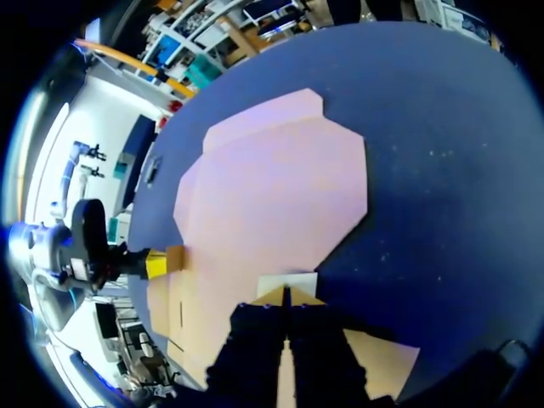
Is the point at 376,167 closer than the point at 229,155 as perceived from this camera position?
Yes

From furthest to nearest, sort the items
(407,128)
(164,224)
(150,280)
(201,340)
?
(164,224)
(150,280)
(201,340)
(407,128)

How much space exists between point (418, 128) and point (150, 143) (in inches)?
58.39

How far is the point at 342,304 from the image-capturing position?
4.30 inches

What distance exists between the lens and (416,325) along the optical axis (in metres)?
0.078

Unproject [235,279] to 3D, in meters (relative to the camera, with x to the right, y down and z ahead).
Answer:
(-0.048, 0.059, 0.161)

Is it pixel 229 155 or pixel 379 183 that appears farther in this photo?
pixel 229 155

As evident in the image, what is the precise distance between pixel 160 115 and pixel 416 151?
379.0 cm

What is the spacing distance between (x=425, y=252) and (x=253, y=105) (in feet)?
0.843

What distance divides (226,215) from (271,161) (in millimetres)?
73

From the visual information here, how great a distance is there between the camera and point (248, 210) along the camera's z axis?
0.551 feet

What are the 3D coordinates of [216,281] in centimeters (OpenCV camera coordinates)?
(-7.3, 6.8, 17.4)

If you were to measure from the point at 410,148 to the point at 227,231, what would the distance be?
0.607 ft

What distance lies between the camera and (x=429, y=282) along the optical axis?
0.268 feet

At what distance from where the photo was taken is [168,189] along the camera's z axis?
0.978ft

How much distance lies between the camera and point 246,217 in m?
0.168

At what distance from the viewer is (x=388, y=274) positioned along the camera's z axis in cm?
9.9

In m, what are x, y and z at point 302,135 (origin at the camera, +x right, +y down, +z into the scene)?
(0.017, -0.078, 0.154)

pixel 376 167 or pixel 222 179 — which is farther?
pixel 222 179

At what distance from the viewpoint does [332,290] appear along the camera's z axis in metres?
0.115

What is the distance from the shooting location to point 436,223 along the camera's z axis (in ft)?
0.285

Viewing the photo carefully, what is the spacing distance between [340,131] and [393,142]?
0.153 feet

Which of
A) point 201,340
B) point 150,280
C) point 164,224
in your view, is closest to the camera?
point 201,340
